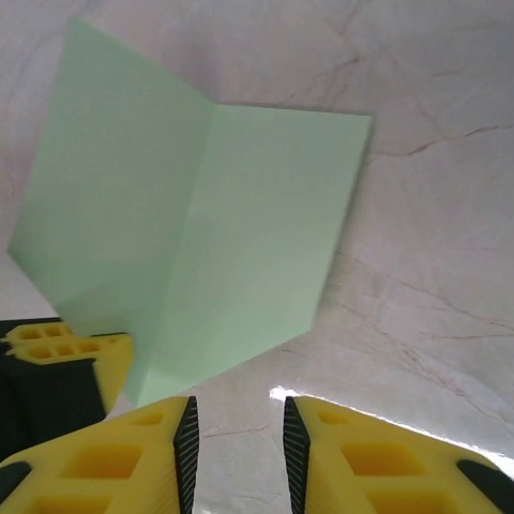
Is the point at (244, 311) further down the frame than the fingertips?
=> no
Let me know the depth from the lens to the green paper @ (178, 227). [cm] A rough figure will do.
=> 26
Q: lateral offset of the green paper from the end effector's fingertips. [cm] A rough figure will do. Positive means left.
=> +4
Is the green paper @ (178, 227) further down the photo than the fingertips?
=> no
